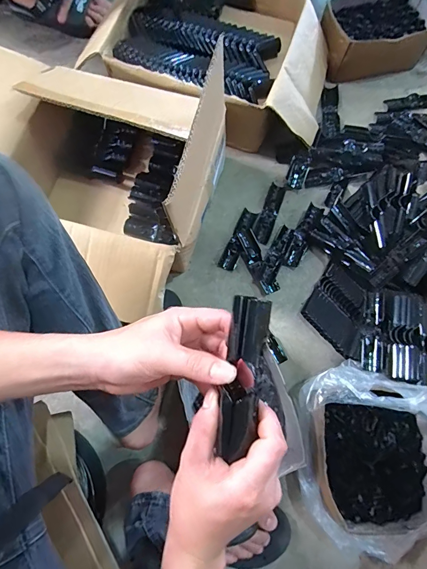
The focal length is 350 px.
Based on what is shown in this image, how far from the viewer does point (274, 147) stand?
2.418 ft

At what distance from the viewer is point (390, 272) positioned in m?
0.603

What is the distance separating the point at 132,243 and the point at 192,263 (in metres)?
0.164

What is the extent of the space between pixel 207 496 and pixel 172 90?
67.5cm

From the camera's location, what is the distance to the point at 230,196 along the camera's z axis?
71.7cm

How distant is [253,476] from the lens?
25.8cm

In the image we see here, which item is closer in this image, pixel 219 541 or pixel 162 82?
pixel 219 541

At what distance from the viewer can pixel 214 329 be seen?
12.55 inches

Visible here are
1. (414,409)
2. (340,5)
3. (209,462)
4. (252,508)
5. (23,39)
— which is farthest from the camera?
(23,39)

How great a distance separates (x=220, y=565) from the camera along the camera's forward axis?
285 mm

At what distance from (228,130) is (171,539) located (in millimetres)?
629

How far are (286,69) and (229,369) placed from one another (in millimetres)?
592

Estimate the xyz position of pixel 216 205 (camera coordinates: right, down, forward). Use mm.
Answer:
(6, -159, 707)

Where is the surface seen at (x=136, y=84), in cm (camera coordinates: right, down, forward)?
(-14.2, -36.9, 65.1)

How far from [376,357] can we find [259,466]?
0.379 m

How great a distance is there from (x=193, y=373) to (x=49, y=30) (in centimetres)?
94.0

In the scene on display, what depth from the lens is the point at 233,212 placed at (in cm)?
70.7

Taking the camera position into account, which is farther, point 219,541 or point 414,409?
point 414,409

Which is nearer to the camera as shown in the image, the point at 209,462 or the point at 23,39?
the point at 209,462

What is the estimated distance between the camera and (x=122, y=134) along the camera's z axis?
2.298 feet

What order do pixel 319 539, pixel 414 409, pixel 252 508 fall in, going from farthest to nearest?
1. pixel 319 539
2. pixel 414 409
3. pixel 252 508

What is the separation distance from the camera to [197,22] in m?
0.682

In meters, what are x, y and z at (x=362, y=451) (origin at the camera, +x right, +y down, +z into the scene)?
(0.227, 0.254, 0.538)
